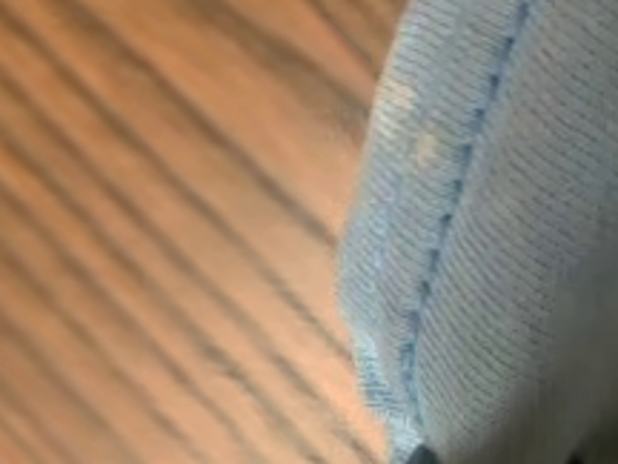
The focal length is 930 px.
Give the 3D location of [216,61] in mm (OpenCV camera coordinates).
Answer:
(-9, -18, 100)

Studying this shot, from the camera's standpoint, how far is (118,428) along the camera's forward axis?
0.126m

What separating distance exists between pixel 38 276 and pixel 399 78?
57mm

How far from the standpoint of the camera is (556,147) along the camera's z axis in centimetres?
7.8

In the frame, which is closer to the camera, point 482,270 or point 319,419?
point 482,270

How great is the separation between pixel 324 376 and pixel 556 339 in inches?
1.24

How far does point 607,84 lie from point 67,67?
6.2 cm

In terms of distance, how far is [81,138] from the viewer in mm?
112

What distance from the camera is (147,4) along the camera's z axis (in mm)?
102

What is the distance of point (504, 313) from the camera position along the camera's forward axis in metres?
0.085

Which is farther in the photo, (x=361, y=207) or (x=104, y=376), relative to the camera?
(x=104, y=376)

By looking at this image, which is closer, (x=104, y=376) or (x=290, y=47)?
(x=290, y=47)

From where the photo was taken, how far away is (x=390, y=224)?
0.299 ft

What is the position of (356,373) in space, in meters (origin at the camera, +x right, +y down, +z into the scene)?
(0.006, 0.016, 0.106)

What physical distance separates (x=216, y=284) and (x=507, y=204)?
40 millimetres

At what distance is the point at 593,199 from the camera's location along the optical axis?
7.8 cm

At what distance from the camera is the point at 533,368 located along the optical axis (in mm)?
86

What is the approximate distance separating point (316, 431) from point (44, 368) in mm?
38

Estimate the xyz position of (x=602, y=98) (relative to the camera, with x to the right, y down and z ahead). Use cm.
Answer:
(2.5, -1.1, 7.5)

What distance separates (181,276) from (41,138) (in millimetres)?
23

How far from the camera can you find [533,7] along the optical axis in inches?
3.01
